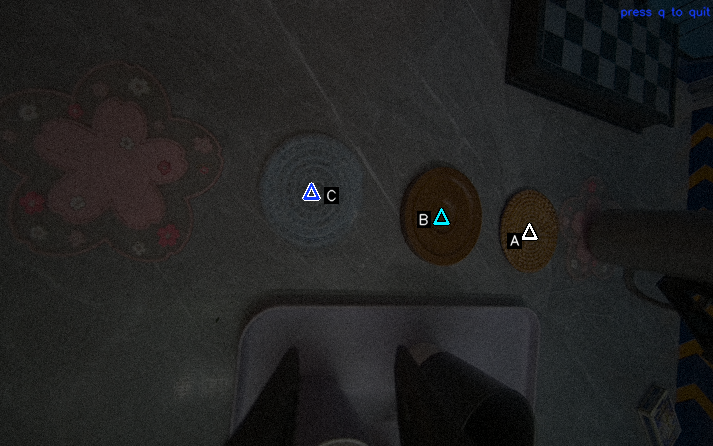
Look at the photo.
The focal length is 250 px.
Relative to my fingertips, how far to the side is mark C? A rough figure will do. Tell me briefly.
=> Something like 3 cm to the left.
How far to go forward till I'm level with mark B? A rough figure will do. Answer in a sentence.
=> I'd say 21 cm.
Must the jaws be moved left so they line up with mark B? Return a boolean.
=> false
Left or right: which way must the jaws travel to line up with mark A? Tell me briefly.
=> Right, as far as I can tell.
